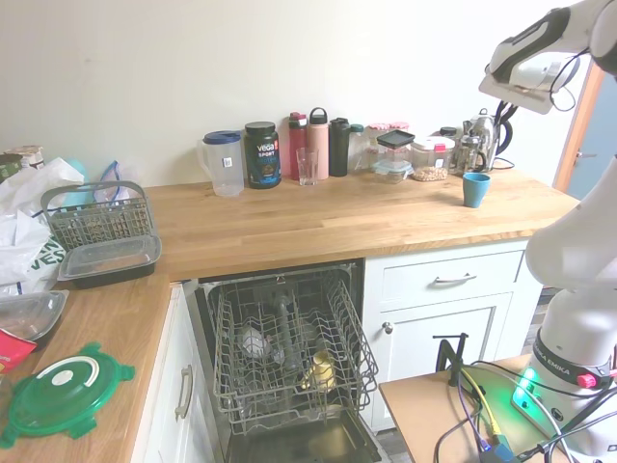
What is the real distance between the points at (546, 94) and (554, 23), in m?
0.34
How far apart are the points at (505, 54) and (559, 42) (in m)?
0.15
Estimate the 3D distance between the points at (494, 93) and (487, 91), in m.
0.02
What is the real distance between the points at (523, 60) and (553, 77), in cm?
11.1
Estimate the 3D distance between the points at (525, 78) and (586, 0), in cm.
20.9
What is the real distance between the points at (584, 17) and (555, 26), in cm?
4.7
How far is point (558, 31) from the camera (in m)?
0.69
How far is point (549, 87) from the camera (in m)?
0.87
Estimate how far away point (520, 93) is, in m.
1.03
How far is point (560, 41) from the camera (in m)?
0.69
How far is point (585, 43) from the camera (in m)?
0.66
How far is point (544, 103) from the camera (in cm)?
101.3
